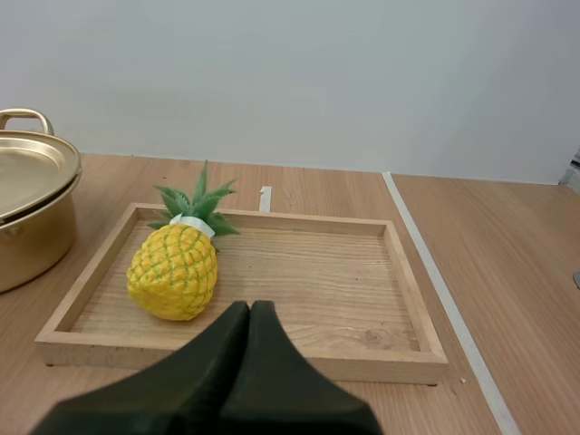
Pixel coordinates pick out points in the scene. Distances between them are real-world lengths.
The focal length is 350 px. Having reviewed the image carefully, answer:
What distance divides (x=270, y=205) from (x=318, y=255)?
0.11 m

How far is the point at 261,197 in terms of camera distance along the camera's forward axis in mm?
417

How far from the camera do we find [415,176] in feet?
1.62

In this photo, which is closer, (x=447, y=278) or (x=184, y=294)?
(x=184, y=294)

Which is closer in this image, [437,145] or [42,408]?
[42,408]

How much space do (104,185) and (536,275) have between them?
0.47 metres

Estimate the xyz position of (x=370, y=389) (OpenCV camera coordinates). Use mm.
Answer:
(51, 111, 231)

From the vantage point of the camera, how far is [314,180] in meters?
0.46

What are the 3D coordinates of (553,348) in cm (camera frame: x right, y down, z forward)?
(20.2, 9.9, 27.0)

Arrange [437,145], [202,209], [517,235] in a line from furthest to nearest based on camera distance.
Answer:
[437,145]
[517,235]
[202,209]

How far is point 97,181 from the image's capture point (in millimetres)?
416

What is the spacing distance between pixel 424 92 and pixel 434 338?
31.1cm

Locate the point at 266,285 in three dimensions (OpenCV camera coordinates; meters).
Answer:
(-0.021, 0.053, 0.290)

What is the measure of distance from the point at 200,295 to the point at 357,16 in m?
0.34

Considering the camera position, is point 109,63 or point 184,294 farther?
point 109,63

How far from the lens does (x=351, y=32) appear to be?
39.1cm

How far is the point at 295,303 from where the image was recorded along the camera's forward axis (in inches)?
10.89

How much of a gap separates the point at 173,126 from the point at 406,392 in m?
0.40

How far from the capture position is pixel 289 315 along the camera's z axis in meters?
0.27

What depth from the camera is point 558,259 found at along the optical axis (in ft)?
1.20

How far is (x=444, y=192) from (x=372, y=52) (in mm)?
201

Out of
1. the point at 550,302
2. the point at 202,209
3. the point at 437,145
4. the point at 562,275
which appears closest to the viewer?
the point at 202,209

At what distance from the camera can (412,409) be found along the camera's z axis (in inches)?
8.73
